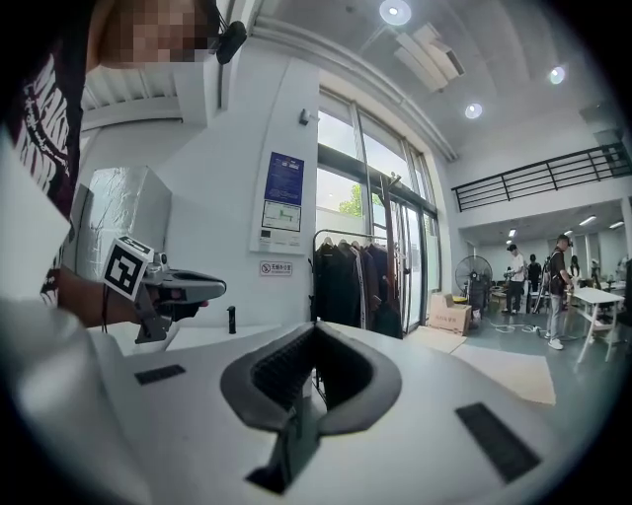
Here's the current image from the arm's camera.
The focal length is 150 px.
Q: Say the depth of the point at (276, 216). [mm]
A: It's about 1065 millimeters away.
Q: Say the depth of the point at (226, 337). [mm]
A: It's about 724 millimeters away.
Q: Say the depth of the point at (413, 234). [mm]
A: It's about 2508 millimeters away.
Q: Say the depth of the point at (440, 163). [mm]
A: It's about 3287 millimeters away.
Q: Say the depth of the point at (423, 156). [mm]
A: It's about 3317 millimeters away.
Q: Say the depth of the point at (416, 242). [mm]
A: It's about 2547 millimeters away.
